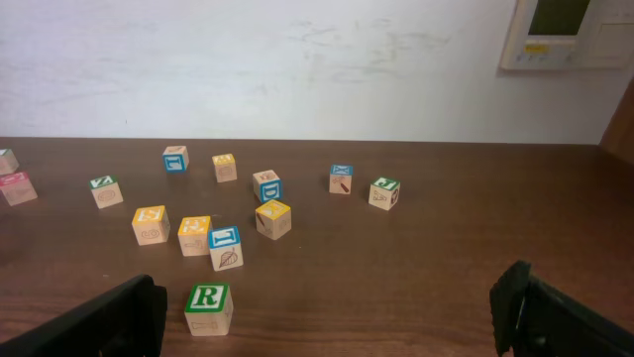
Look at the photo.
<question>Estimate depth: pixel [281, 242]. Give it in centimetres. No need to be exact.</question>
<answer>Approximately 37 centimetres.</answer>
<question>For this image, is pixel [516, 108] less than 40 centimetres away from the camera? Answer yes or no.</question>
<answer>No</answer>
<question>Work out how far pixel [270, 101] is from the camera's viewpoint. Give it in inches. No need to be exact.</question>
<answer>Looks like 23 inches.</answer>
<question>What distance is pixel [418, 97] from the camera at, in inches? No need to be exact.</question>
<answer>23 inches.</answer>
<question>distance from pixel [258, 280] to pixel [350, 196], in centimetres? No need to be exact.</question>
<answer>My estimate is 19 centimetres.</answer>
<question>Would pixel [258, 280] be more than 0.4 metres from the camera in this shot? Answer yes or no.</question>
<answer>No</answer>
